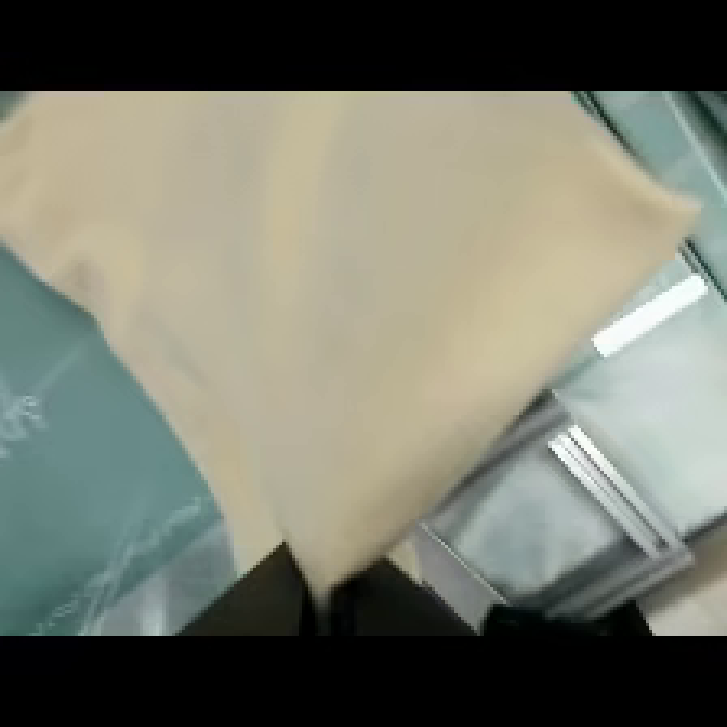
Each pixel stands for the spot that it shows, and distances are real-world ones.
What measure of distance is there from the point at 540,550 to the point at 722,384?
152 millimetres

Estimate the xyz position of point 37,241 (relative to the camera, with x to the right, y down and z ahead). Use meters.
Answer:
(-0.144, -0.084, 0.384)

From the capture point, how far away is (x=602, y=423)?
46.0 cm

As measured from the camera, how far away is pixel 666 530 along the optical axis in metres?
0.492

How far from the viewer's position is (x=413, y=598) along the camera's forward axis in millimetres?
148

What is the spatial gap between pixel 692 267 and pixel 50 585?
0.444 m

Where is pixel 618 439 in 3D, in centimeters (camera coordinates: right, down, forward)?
(18.9, 2.2, 46.5)

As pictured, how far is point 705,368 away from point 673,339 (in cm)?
2.9

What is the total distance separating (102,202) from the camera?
375 mm

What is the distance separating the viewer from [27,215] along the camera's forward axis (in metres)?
0.381

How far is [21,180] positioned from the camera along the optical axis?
14.79 inches

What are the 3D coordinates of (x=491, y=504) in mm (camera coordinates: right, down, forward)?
(114, 66, 483)

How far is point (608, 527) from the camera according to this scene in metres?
0.491

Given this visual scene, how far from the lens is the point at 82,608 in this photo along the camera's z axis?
0.505 m

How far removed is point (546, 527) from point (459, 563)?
0.062 m

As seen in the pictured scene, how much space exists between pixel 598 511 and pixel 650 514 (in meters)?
0.034

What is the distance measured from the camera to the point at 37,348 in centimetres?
42.7

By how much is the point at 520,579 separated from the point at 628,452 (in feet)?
0.369
